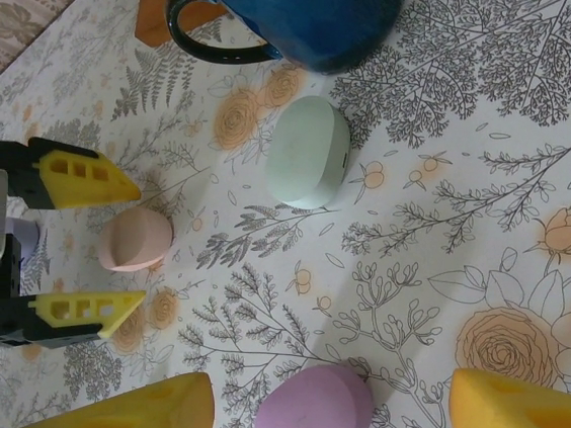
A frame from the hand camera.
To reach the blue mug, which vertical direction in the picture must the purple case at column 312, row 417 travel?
Up.

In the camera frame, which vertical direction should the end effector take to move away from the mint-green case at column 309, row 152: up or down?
Down.

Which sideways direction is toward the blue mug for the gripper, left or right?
Left.

